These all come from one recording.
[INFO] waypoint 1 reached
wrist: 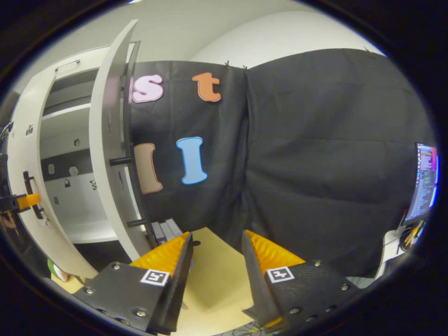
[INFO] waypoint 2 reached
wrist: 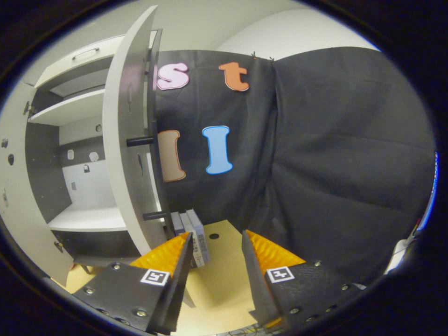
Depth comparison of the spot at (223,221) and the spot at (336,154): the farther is the spot at (223,221).
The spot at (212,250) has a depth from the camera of 341 mm.
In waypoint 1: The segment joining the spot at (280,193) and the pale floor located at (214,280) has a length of 364 mm.
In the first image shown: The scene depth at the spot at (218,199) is 525 mm.
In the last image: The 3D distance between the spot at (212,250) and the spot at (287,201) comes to 325 mm.
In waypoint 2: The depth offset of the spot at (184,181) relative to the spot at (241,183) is -67 mm.
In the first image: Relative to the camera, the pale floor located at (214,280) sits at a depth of 244 mm.
